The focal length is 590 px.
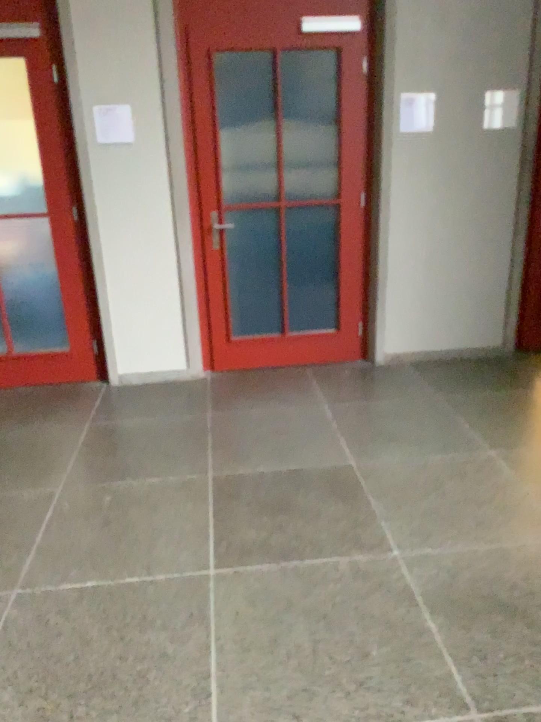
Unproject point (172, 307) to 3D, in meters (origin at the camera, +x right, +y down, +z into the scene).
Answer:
(-0.64, -0.30, 3.84)

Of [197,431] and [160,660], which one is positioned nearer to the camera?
[160,660]

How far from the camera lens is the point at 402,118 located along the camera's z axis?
3643 millimetres

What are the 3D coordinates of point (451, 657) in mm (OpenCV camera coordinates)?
(536, 897, 1737)

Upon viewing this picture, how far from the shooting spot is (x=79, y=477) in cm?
281

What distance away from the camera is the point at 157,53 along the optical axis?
3.36 metres

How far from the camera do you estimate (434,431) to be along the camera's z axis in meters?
3.12

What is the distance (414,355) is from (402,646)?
2.59 m

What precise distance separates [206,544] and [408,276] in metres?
2.41

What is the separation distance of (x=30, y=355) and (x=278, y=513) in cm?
227

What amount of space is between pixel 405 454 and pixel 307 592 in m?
1.09

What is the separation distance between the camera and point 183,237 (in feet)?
12.2

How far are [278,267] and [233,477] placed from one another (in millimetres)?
1627

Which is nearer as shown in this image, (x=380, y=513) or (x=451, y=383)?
(x=380, y=513)

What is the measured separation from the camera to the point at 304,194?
12.4 feet

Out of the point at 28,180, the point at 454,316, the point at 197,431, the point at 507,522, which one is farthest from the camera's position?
the point at 454,316

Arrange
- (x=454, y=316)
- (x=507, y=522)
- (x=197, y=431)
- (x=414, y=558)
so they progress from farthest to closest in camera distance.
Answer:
(x=454, y=316)
(x=197, y=431)
(x=507, y=522)
(x=414, y=558)

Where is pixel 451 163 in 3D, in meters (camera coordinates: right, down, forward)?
(1.16, -1.21, 3.76)

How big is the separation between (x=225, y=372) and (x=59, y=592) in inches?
86.1

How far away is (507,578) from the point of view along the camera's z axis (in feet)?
6.71

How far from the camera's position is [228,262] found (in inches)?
153

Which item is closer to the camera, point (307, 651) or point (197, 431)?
point (307, 651)

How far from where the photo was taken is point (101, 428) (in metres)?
3.31
